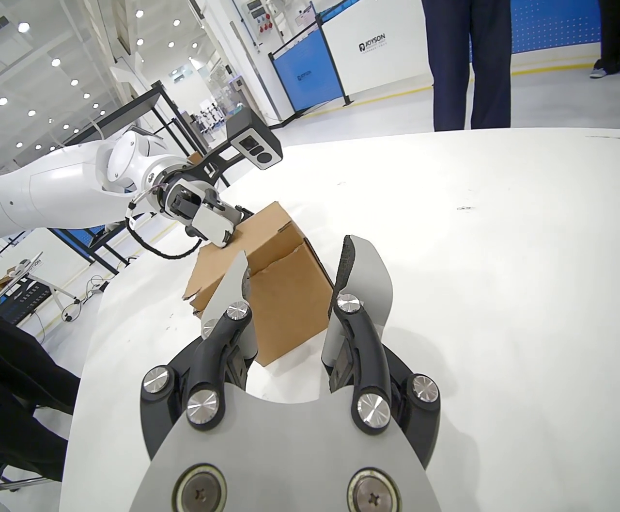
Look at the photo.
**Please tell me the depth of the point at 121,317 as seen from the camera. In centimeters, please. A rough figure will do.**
about 39 centimeters

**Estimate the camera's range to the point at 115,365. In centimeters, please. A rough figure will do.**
about 30 centimeters

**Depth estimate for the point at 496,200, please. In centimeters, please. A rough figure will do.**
about 18 centimeters

